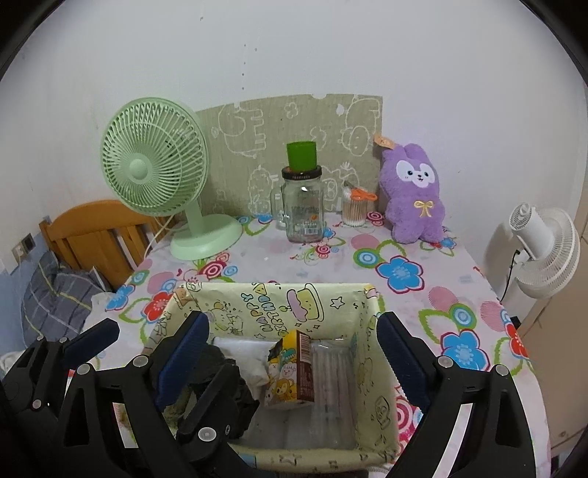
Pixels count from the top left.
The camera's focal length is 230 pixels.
1. Are the camera and the pale-yellow paper-lined box @ [279, 301] separated by more than 40 centimeters?
No.
2. Identify whichever of the surface at [303, 234] and the surface at [248, 429] lies farther from the camera.
The surface at [303, 234].
3. how far behind the surface at [214, 423], depth-wise, is the surface at [312, 82]?
About 31.2 centimeters.
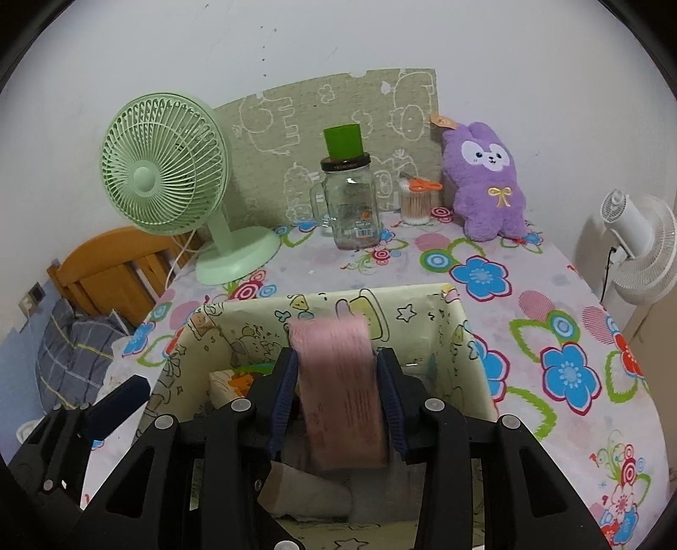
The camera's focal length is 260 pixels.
4. Are the camera and the surface at [226, 437] separated by more than 10 centimeters?
No.
5. Identify whichever of the surface at [158, 358] and the box @ [461, 338] lies farther from the camera.
The surface at [158, 358].
6. how far behind the surface at [430, 353], depth-wise, is the surface at [542, 235]?
About 16.1 centimeters.
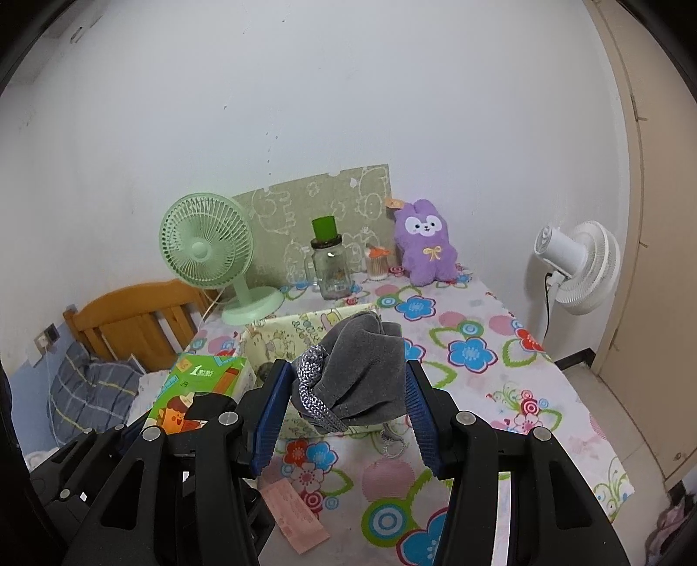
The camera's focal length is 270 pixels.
7. Are the camera and the surface at [492, 413] separated by more than 50 centimeters?
No.
8. Identify whichever of the tabletop @ [488, 383] and the surface at [135, 363] lies farther from the camera.
The surface at [135, 363].
9. how far behind the bunched grey cloth pouch @ [362, 370], depth-wise, is the purple plush rabbit @ [425, 244]?
About 49.2 centimeters.
